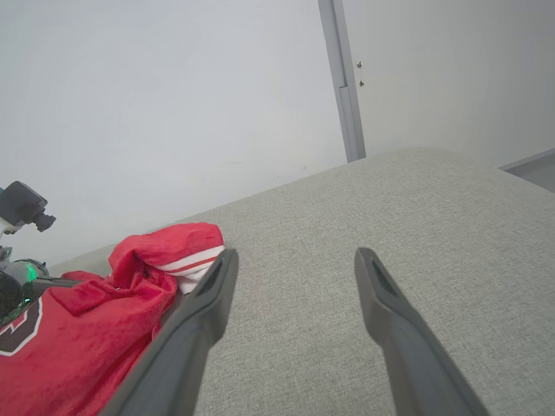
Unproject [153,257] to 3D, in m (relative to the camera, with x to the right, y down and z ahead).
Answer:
(-0.117, 0.047, 0.273)

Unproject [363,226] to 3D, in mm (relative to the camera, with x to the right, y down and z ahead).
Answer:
(95, 20, 310)

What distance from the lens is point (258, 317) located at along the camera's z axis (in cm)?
24.6

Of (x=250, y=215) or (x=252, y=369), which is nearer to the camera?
(x=252, y=369)

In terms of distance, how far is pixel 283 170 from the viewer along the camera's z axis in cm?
63.3

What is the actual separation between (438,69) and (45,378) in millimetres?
832

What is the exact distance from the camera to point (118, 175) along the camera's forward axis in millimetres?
575

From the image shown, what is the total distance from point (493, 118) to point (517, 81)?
0.107 metres

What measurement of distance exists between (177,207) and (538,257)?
0.593 metres

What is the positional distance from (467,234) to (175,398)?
0.920 ft

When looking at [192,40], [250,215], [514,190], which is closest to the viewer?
[514,190]

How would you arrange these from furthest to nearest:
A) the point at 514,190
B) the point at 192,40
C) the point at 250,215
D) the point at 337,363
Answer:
the point at 192,40, the point at 250,215, the point at 514,190, the point at 337,363

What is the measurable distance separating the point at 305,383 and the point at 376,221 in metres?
0.182

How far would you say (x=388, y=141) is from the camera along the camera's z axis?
697 millimetres

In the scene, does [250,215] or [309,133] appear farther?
[309,133]

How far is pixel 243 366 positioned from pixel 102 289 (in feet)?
0.457

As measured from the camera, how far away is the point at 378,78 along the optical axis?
630 millimetres

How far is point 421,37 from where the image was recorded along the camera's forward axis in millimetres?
610

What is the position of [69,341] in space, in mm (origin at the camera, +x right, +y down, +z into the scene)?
(-150, 96, 206)

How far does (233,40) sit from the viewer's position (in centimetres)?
51.6

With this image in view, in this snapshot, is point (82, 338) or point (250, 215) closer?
point (82, 338)

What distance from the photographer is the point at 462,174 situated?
13.71 inches

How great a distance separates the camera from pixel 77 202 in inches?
22.95
